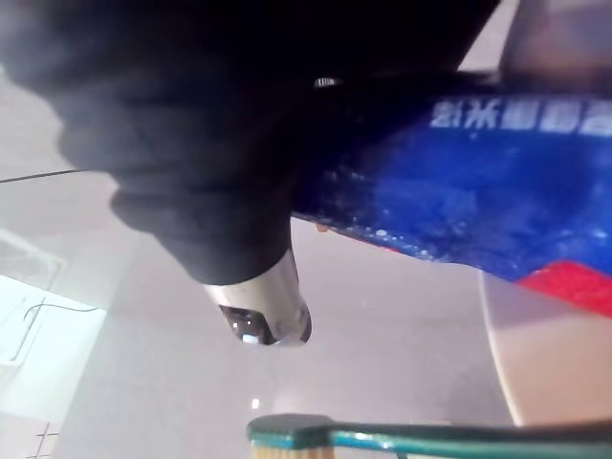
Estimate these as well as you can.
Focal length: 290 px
If I'm looking through this camera, how far away is point column 439, row 224? Roughly is fine. Tell me briefly.
Answer: Somewhere near 7 cm.
How much more distant than point column 180, row 185 is point column 248, row 268? Roughly is fine. Tell me briefly.
Answer: 2 cm farther.
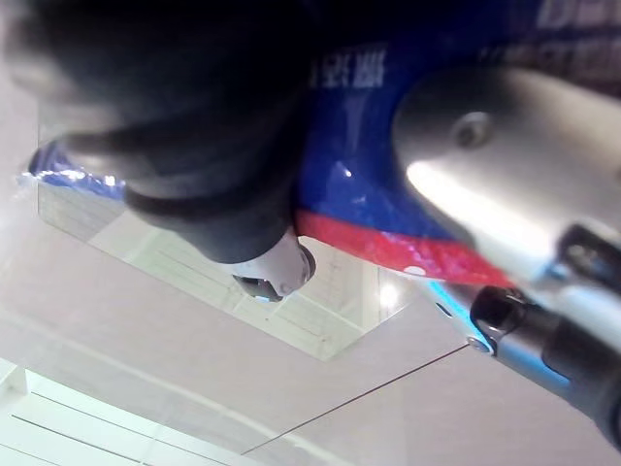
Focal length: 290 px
If I'm looking through this camera, how far away is point column 264, row 187? Roughly is fine. Tell me briefly.
Answer: Somewhere near 7 cm.
